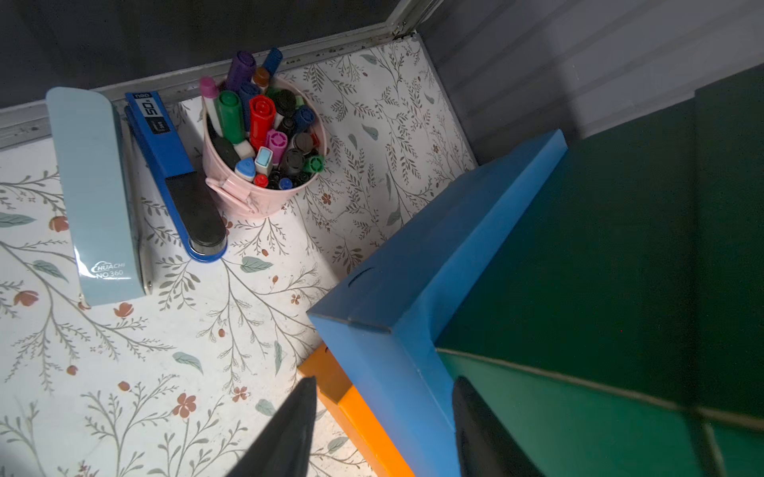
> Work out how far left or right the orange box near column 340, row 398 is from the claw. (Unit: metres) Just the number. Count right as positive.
-0.033
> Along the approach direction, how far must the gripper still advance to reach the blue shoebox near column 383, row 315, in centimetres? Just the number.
3.8
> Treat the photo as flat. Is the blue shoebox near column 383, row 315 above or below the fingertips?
above
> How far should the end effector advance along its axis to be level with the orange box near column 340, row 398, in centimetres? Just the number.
7.9
